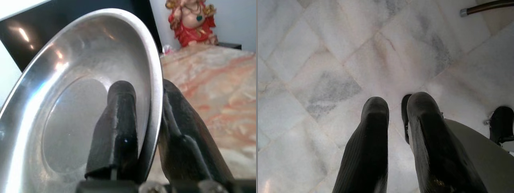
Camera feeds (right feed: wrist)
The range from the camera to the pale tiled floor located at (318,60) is 65.9 centimetres.
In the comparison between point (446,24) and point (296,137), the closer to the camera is point (446,24).
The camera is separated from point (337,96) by 66.0 centimetres.
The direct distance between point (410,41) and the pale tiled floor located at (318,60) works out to 38.1 centimetres.
